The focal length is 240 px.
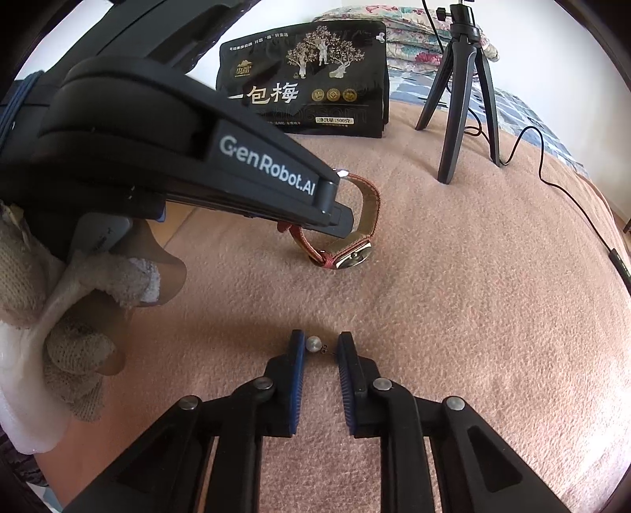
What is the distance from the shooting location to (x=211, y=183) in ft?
0.127

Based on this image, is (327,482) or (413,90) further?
(413,90)

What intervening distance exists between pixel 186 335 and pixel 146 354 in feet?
0.120

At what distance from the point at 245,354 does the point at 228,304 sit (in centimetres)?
3.5

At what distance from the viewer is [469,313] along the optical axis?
0.406 ft

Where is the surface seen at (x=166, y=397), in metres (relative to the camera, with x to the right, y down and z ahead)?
(-0.090, 0.074, 0.110)

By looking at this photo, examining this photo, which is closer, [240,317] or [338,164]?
[240,317]

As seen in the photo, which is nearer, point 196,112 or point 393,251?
point 196,112

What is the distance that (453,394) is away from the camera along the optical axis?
0.099 m

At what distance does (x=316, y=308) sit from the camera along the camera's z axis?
0.448 feet

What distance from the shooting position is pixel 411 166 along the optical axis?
0.703 ft

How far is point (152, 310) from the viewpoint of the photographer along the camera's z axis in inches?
5.74

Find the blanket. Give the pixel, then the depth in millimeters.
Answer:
(454, 284), 136 millimeters

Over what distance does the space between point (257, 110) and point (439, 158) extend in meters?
0.239

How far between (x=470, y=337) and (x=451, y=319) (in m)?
0.017

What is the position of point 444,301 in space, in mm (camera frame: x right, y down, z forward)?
(76, 17, 130)

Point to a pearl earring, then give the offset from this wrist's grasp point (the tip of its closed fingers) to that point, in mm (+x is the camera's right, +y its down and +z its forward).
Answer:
(314, 342), offset (-3, -1, -8)

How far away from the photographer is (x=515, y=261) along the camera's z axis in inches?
5.51

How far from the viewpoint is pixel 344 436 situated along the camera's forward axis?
0.317ft
